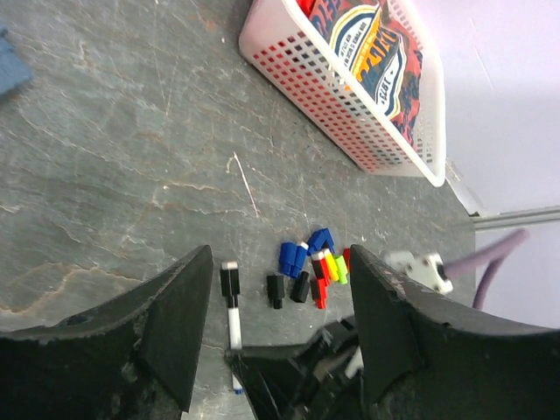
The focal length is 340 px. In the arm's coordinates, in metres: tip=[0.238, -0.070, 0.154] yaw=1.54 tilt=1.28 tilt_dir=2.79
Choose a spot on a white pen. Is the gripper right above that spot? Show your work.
White pen: pixel (228, 273)
Spot straight below the gripper: (131, 273)
Offset right in the picture ≈ 0.075 m
Offset up in the picture ≈ 0.002 m
Picture right, in the arm's axes = (cos(yaw), sin(yaw)) = (cos(1.54), sin(1.54)) = (0.031, 1.000)
Picture up, in the arm's axes = (-sin(yaw), cos(yaw)) = (-1.000, 0.031)
Move = offset right · picture right + offset up · picture up = 0.075 · (0.031, 1.000) + 0.002 · (-1.000, 0.031) = (0.000, 0.075) m
Target = tip + move = (0.238, -0.070) + (0.000, 0.075) = (0.238, 0.005) m
Length of the move = √(0.000² + 0.075²) = 0.075 m
Lined up (within 0.02 m)? 0.075 ≥ 0.02, so no
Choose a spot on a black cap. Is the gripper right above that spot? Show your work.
Black cap: pixel (300, 290)
Spot straight below the gripper: (131, 273)
Offset right in the picture ≈ 0.174 m
Offset up in the picture ≈ -0.010 m
Picture right, in the arm's axes = (cos(yaw), sin(yaw)) = (cos(1.54), sin(1.54)) = (0.031, 1.000)
Picture up, in the arm's axes = (-sin(yaw), cos(yaw)) = (-1.000, 0.031)
Move = offset right · picture right + offset up · picture up = 0.174 · (0.031, 1.000) + (-0.010) · (-1.000, 0.031) = (0.015, 0.174) m
Target = tip + move = (0.238, -0.070) + (0.015, 0.174) = (0.253, 0.104) m
Length of the move = √(0.015² + 0.174²) = 0.175 m
Lined up (within 0.02 m)? 0.175 ≥ 0.02, so no
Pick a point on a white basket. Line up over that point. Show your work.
White basket: pixel (281, 43)
Spot straight below the gripper: (131, 273)
Offset right in the picture ≈ 0.087 m
Offset up in the picture ≈ 0.214 m
Picture right, in the arm's axes = (cos(yaw), sin(yaw)) = (cos(1.54), sin(1.54)) = (0.031, 1.000)
Picture up, in the arm's axes = (-sin(yaw), cos(yaw)) = (-1.000, 0.031)
Move = offset right · picture right + offset up · picture up = 0.087 · (0.031, 1.000) + 0.214 · (-1.000, 0.031) = (-0.211, 0.094) m
Target = tip + move = (0.238, -0.070) + (-0.211, 0.094) = (0.027, 0.024) m
Length of the move = √((-0.211)² + 0.094²) = 0.231 m
Lined up before the move (within 0.02 m)? 0.231 ≥ 0.02, so no
